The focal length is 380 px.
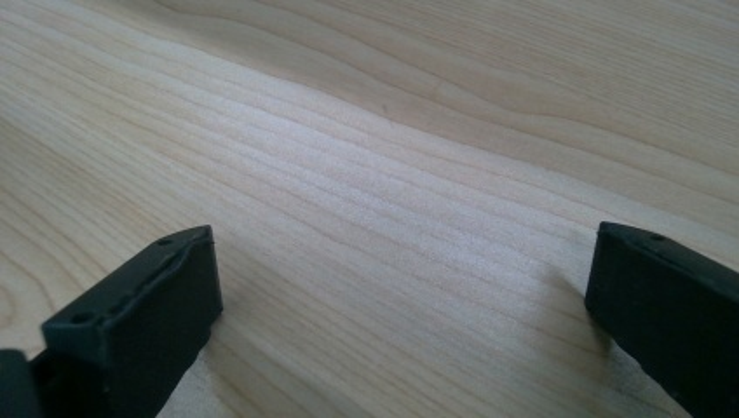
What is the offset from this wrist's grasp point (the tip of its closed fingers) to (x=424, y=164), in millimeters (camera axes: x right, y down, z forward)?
(8, -20, 3)

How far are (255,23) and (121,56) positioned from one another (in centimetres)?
4.9

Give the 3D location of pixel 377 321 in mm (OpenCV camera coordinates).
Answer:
(2, 28, 94)

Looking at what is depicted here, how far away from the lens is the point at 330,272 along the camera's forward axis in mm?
100

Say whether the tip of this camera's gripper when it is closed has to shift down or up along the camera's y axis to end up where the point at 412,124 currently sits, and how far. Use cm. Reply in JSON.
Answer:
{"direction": "up", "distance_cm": 3.4}

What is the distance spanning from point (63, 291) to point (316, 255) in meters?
0.065

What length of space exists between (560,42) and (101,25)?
173mm

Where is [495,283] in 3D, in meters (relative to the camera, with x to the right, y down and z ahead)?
(0.033, 0.019, 0.099)

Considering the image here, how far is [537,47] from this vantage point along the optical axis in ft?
0.453

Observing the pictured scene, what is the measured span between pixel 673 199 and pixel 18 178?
194mm

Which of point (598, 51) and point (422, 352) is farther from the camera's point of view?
point (598, 51)

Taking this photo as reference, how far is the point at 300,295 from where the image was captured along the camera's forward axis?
0.319 feet

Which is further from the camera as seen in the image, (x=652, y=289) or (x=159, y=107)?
(x=159, y=107)

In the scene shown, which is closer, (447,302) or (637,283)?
(637,283)

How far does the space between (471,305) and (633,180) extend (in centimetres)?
6.5

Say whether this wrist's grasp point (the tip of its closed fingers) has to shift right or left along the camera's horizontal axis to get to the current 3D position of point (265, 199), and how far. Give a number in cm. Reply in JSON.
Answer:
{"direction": "left", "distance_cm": 3.9}

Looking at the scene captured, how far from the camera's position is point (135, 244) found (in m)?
0.103

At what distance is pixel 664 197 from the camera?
0.362 ft

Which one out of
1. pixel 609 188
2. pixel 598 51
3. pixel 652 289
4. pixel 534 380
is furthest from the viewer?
pixel 598 51

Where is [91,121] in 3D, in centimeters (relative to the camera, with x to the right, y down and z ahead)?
(-9.0, -2.9, 12.2)

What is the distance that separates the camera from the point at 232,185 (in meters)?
0.112

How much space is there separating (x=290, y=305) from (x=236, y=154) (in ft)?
0.167

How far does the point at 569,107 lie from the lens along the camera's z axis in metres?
0.126

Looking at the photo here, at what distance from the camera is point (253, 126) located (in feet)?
0.399

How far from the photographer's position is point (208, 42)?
139 millimetres

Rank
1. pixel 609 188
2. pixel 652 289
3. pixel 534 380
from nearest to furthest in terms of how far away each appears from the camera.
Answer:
pixel 652 289 → pixel 534 380 → pixel 609 188

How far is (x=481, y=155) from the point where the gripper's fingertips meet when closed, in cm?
3.5
